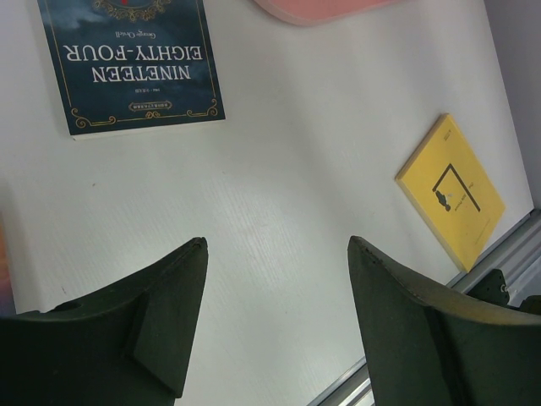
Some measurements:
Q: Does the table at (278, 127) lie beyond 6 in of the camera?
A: Yes
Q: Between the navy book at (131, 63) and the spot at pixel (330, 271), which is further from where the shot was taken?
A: The spot at pixel (330, 271)
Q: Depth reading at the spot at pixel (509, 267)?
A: 24.0 in
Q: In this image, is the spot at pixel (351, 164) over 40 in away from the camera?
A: No
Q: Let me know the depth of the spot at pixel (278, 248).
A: 15.6 in
